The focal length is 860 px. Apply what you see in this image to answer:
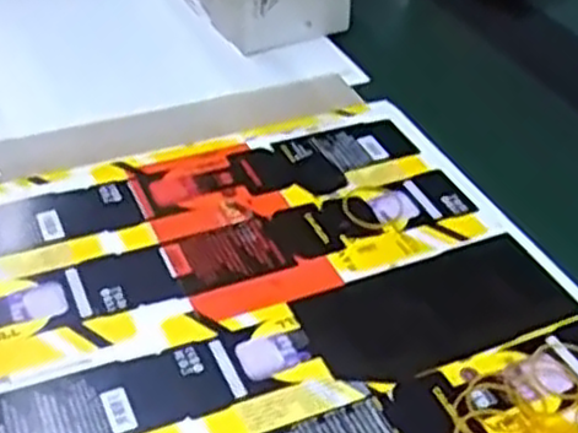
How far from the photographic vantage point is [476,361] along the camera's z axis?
1.803 ft

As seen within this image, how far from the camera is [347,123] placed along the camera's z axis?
0.750 metres

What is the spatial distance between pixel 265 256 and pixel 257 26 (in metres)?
0.307

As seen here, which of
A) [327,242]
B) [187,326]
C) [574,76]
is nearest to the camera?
[187,326]

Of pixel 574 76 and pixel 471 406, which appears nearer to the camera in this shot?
pixel 471 406

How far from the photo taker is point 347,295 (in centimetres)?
58.9

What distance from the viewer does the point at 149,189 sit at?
26.12 inches

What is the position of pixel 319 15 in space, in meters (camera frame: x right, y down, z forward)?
(0.031, -0.203, 0.858)

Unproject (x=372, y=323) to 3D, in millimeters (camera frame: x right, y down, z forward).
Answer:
(54, 69, 567)

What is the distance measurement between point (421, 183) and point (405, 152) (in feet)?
0.138

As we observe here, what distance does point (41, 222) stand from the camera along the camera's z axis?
0.643 m

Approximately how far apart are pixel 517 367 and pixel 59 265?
1.025ft

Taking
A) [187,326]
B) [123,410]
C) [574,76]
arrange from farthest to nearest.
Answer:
[574,76]
[187,326]
[123,410]

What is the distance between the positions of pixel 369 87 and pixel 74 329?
404mm

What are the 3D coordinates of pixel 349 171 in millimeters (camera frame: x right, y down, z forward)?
(48, -37, 694)

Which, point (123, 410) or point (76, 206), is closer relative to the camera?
point (123, 410)

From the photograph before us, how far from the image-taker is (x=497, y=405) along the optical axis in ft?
1.727

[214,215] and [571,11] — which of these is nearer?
[214,215]

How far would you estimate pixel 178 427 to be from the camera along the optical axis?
49.9 centimetres

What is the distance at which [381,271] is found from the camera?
61.2 cm

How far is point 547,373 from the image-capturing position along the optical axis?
545mm

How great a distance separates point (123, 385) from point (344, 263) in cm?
18.3

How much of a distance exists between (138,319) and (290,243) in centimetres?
12.9
